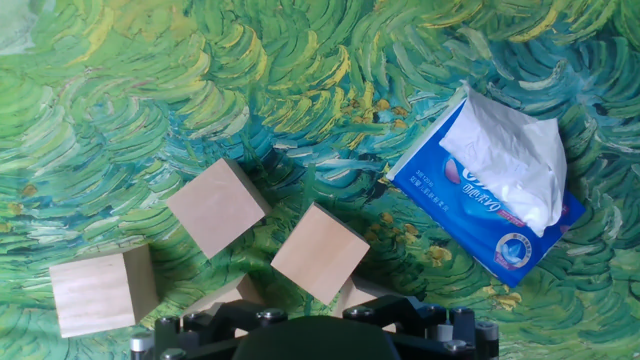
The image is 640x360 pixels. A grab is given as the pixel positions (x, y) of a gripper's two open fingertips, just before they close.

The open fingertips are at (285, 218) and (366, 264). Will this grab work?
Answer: Yes

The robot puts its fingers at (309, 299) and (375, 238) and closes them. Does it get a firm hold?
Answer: Yes

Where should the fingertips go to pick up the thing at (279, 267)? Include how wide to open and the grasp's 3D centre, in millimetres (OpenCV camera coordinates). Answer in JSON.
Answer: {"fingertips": [[274, 273], [366, 229]], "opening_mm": 90, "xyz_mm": [-2, 66, 398]}

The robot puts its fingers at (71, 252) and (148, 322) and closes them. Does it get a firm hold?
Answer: Yes

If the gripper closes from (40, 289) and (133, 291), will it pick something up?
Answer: No

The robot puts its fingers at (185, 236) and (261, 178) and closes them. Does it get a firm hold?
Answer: Yes

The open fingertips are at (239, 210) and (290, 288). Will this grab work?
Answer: No

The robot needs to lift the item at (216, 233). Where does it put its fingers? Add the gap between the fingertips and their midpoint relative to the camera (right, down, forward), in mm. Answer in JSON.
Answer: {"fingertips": [[185, 234], [260, 178]], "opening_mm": 81, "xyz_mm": [-87, 26, 395]}

